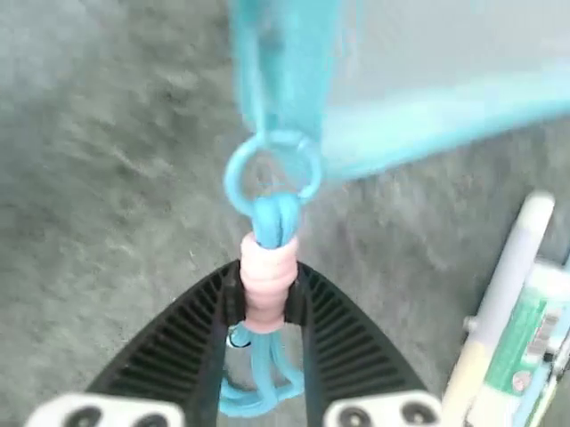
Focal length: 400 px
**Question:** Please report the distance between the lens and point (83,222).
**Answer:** 16.6 cm

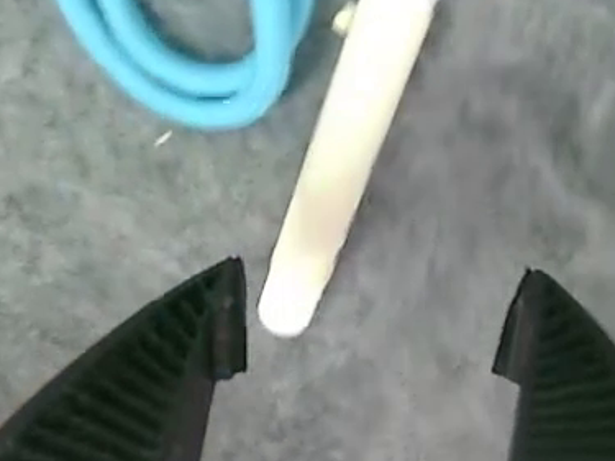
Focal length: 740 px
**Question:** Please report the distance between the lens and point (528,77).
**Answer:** 13.1 cm

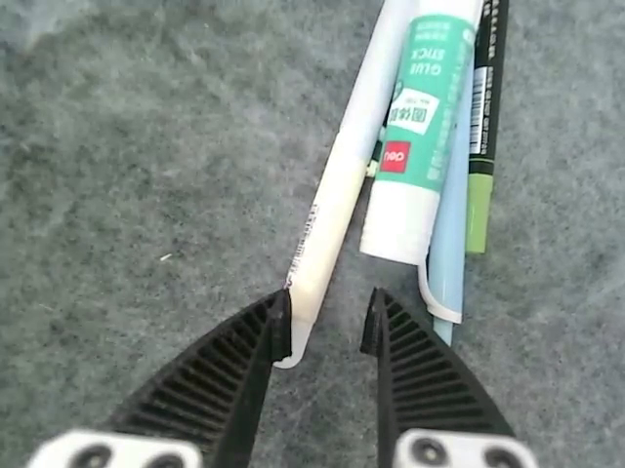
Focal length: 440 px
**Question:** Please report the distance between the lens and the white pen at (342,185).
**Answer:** 13.1 cm

